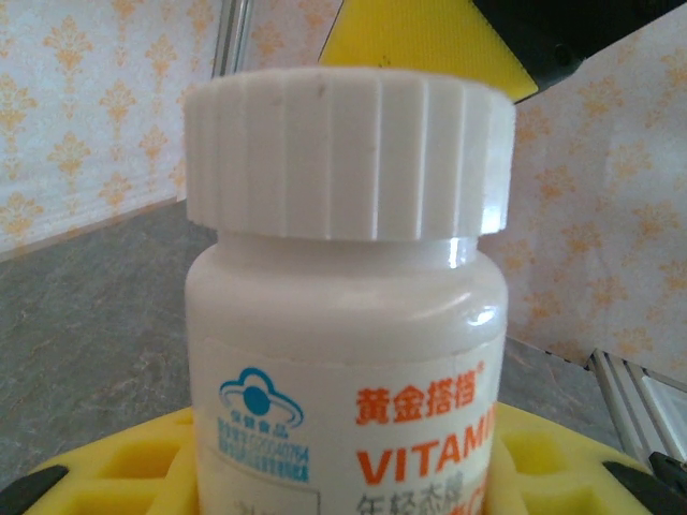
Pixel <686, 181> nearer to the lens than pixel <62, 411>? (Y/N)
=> N
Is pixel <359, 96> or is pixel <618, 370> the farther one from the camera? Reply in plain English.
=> Of pixel <359, 96> and pixel <618, 370>, the camera is farther from pixel <618, 370>.
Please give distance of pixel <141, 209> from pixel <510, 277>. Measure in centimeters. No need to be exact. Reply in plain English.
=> The straight-line distance between pixel <141, 209> and pixel <510, 277> is 59 cm.
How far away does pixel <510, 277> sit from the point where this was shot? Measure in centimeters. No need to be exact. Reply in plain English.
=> In this image, the depth of pixel <510, 277> is roughly 68 cm.
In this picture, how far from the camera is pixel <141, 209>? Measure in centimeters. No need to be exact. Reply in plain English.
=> From the viewpoint of this photo, pixel <141, 209> is 65 cm away.
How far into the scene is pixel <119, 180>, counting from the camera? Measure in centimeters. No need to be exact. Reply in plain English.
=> Looking through the camera, pixel <119, 180> is about 60 cm away.
